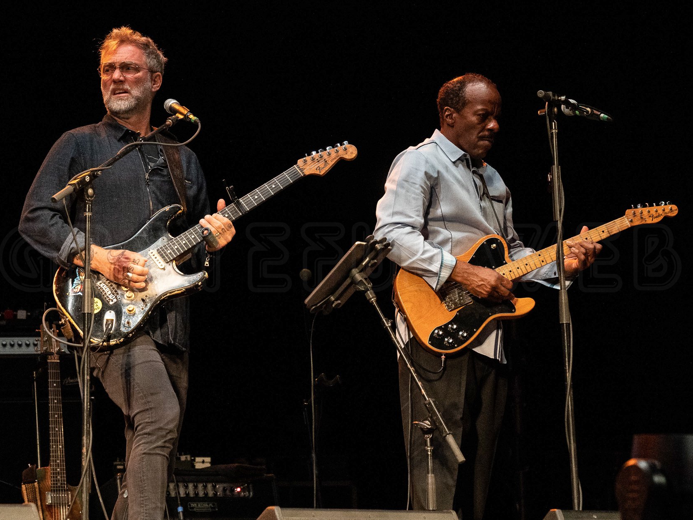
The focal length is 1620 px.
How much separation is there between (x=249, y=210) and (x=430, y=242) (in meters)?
0.86

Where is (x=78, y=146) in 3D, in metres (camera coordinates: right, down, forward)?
(-1.20, -0.51, 7.24)

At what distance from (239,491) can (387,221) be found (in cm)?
284

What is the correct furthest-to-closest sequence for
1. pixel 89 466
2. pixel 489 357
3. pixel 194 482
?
1. pixel 194 482
2. pixel 489 357
3. pixel 89 466

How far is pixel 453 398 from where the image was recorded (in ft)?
23.3

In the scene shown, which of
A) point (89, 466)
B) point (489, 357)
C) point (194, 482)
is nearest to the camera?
point (89, 466)

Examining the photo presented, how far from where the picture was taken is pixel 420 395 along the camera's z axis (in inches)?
275

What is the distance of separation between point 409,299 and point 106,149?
153cm

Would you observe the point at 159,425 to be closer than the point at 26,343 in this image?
Yes

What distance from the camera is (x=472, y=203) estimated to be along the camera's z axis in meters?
7.63

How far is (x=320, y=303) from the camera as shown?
6820mm

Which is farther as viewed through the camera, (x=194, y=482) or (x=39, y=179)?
(x=194, y=482)

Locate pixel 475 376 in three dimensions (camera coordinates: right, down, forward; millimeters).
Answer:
(582, 523, 7301)

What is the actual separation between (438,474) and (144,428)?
1.38 meters

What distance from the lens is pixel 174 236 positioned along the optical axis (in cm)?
733

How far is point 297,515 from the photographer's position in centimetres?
514

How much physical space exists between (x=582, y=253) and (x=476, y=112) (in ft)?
2.80

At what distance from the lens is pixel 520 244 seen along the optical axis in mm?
8305

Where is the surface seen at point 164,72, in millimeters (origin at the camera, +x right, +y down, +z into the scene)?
(-1345, -1385, 12015)

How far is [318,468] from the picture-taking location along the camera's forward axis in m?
10.2

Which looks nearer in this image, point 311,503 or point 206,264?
point 206,264

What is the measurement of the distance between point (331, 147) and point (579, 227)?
4269 millimetres

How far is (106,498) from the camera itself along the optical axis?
944 centimetres
